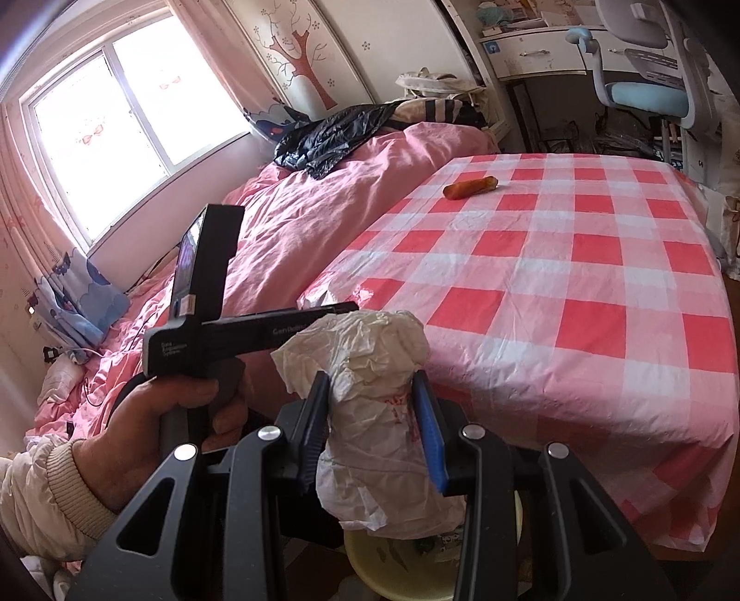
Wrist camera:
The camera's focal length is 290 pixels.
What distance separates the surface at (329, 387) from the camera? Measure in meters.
The estimated depth of the surface at (329, 387) from the camera is 0.108 m.
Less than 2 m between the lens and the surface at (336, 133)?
yes
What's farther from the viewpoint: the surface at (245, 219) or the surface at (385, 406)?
Comparing the surface at (385, 406) and the surface at (245, 219), the more distant object is the surface at (245, 219).
